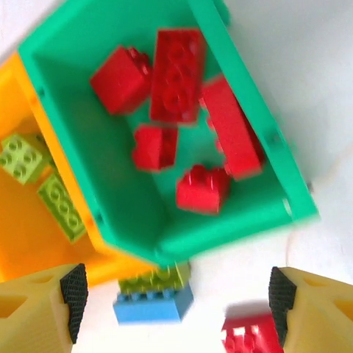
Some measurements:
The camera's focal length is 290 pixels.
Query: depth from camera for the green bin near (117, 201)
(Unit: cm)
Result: 19.4
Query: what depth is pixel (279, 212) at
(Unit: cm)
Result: 17.3
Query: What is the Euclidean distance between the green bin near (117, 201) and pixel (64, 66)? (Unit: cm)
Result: 10.1
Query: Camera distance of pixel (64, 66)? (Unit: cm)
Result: 20.0
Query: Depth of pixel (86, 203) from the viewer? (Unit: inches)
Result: 7.3
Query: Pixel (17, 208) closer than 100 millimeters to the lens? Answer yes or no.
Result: No.
